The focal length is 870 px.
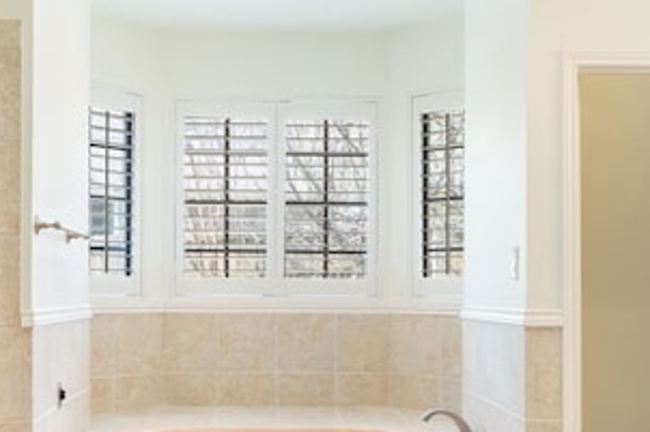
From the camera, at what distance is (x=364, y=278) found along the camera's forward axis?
4800 millimetres

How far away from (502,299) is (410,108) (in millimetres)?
1740

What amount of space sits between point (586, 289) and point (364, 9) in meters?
1.75

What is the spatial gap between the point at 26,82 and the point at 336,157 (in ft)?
6.98

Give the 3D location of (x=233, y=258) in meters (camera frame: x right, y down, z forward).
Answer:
(-0.50, 0.24, 4.77)

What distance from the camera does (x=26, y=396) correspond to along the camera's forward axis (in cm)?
295

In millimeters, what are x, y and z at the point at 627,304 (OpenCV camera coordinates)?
(1394, 413, 4096)

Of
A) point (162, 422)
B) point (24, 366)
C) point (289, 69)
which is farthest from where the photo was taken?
point (289, 69)

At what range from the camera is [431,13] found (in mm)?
4590

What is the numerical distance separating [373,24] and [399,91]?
1.24 feet

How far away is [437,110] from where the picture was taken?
473cm

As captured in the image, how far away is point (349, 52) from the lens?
16.1 ft

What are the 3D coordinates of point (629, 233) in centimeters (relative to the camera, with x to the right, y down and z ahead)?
(140, 9, 413)

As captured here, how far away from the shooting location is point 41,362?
3.09 meters

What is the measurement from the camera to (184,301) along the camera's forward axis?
467 centimetres

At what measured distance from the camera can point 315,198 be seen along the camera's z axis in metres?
4.84

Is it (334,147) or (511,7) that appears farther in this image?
(334,147)

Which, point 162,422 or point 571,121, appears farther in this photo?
point 162,422

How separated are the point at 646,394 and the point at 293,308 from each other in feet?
5.93

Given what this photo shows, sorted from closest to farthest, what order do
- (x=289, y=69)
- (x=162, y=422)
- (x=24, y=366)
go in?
(x=24, y=366) → (x=162, y=422) → (x=289, y=69)

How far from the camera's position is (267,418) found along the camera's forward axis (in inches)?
168

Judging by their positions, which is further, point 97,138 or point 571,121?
point 97,138

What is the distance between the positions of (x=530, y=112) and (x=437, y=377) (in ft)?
5.95
